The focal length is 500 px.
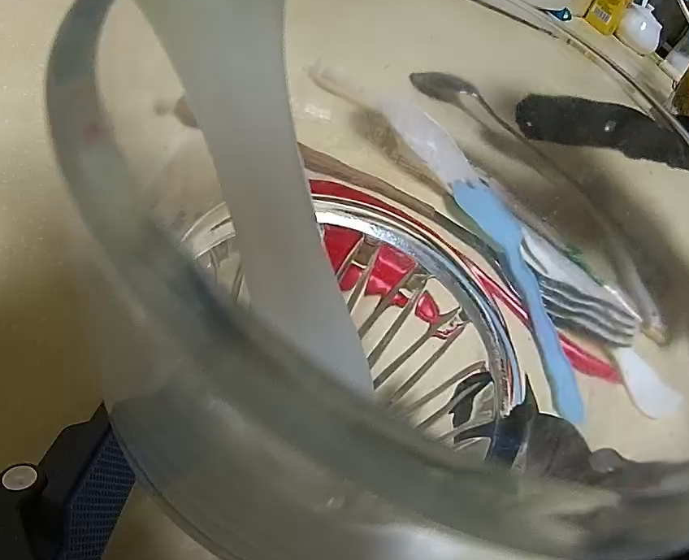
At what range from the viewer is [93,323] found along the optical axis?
0.12 metres

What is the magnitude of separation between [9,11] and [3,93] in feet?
0.28

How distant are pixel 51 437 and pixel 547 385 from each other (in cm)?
15.0

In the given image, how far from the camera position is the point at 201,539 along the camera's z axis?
0.10m

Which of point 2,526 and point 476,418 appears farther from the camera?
point 476,418

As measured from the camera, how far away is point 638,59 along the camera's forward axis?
593 millimetres

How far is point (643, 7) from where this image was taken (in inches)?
22.84

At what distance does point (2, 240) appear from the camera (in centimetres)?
12.8

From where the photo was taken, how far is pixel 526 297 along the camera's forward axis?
0.566 feet

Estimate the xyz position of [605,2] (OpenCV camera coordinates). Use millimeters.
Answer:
(385, -387, 562)

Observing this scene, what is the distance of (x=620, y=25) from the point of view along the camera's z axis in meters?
0.59

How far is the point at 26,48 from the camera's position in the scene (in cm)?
18.1

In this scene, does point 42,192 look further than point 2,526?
Yes

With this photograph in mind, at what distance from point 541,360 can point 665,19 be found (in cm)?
78.7

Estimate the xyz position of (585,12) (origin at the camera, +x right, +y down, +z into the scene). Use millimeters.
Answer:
(360, -380, 588)

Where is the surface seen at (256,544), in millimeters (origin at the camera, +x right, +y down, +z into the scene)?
(-19, 62, 103)

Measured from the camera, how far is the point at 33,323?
0.12m

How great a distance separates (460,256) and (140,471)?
0.13 m
